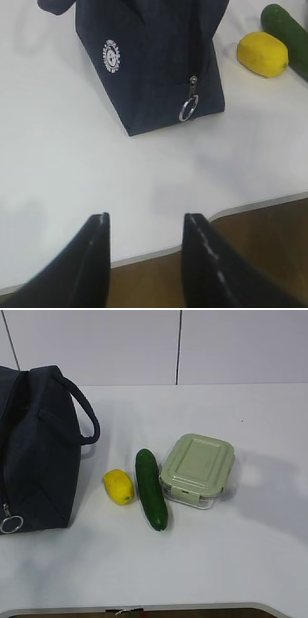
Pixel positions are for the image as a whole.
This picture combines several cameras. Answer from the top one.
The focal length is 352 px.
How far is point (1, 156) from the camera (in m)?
0.367
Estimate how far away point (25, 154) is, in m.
0.369
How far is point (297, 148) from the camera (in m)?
0.379
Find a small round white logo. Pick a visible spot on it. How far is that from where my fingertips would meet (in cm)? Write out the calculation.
Where the fingertips would meet: pixel (146, 239), depth ≈ 12.0 cm
Small round white logo: pixel (112, 56), depth ≈ 36.4 cm
Forward = object depth - fingertip depth = 36.4 - 12.0 = 24.4 cm
Right of the fingertips ≈ -3.1 cm
Down from the fingertips ≈ -12.4 cm
Straight-line distance = √(forward² + right² + down²) = √(24.4² + (-3.1)² + (-12.4)²) = 27.5 cm
